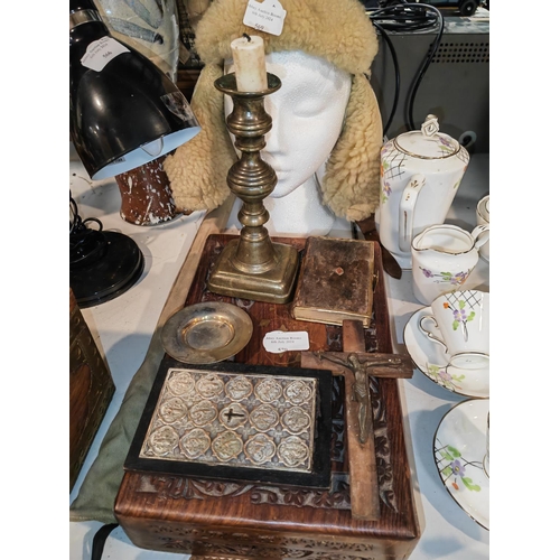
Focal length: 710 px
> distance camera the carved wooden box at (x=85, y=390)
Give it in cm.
Depth: 71.5 cm.
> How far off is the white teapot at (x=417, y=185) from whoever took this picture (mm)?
It's 801 mm away.
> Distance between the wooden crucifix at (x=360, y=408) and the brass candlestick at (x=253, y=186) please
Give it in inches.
They're about 9.5 in apart.
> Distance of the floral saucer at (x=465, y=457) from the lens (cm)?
Maybe 67.7 cm.
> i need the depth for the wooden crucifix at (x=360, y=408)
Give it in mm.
I'd estimate 655 mm.
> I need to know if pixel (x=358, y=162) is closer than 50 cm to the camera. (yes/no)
no
